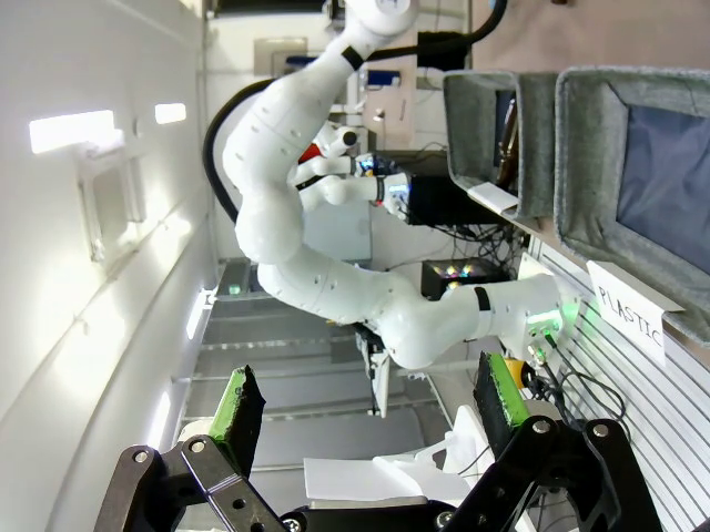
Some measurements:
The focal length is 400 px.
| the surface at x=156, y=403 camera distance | 111.5in. |
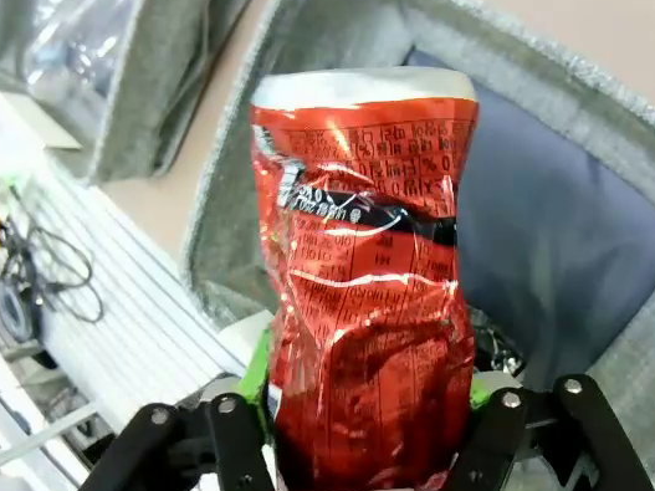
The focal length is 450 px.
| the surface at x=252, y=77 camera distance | 8.3in. |
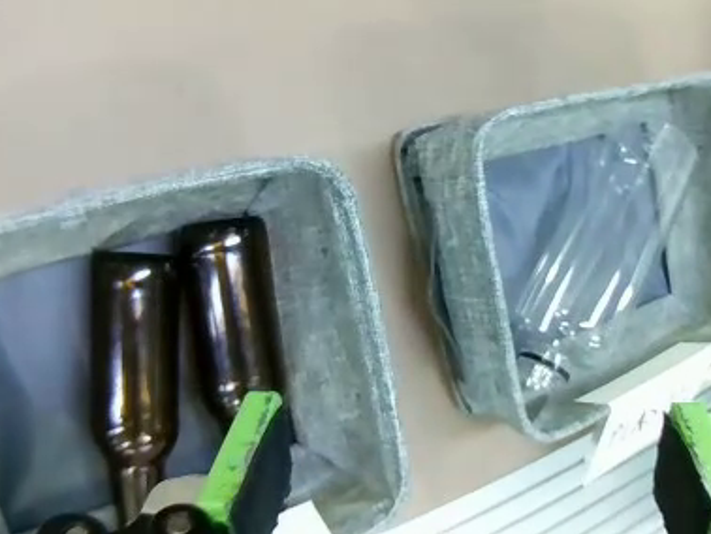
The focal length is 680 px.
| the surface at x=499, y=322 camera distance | 16.0in. |
